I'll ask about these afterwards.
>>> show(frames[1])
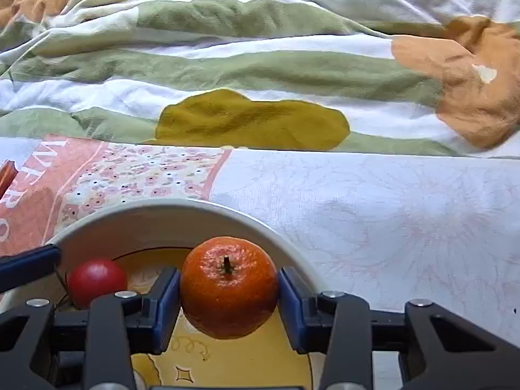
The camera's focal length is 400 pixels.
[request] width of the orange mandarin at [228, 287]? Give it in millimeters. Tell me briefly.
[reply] Somewhere near 33 millimetres.
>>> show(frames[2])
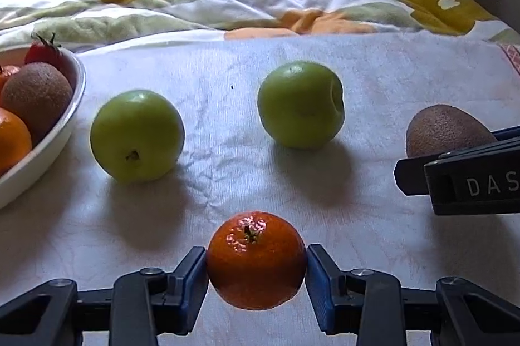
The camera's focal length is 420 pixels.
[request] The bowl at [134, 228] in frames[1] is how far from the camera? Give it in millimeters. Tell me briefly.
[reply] Around 224 millimetres.
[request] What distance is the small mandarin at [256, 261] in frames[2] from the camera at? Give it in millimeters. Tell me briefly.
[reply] Roughly 130 millimetres from the viewpoint.
